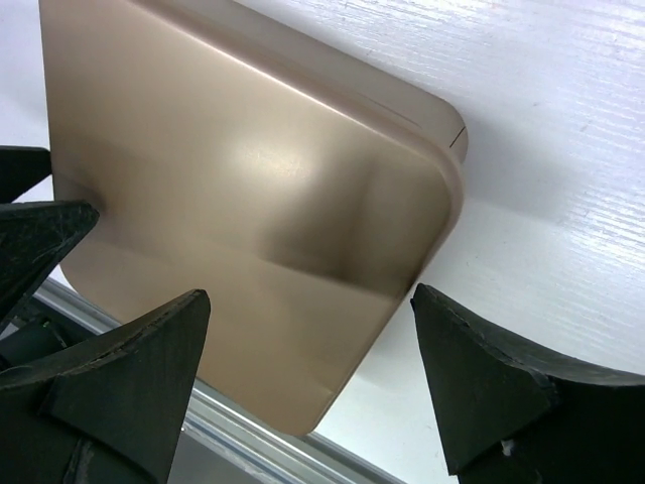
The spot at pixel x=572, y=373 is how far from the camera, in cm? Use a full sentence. The depth of the spot at pixel x=572, y=373 is 6.8 centimeters.
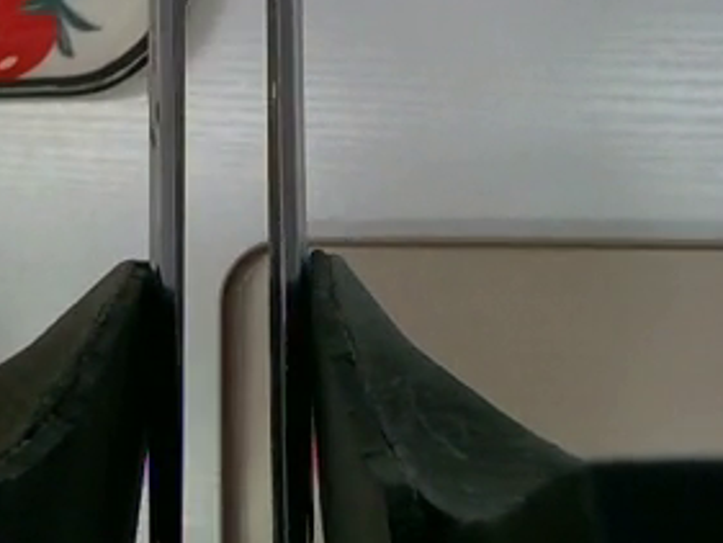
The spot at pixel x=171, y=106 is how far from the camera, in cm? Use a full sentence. The depth of the spot at pixel x=171, y=106 is 33.6 centimeters.
